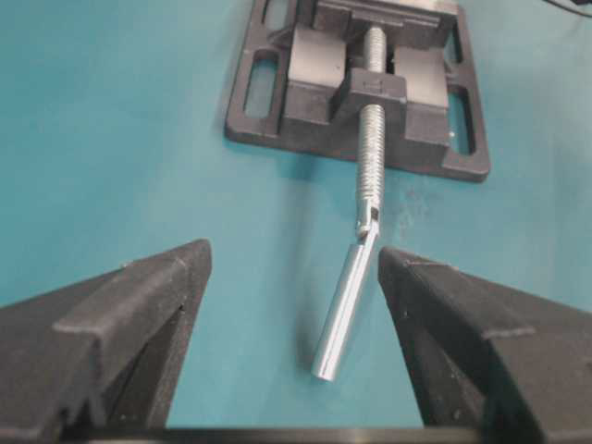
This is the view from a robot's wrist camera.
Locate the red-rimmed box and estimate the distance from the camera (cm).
I can't answer that: there isn't a red-rimmed box in the photo.
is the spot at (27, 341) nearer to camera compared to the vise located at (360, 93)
yes
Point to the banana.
I'd need a view that shows the banana, and this one doesn't.
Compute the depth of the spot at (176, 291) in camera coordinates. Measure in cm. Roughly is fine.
13 centimeters
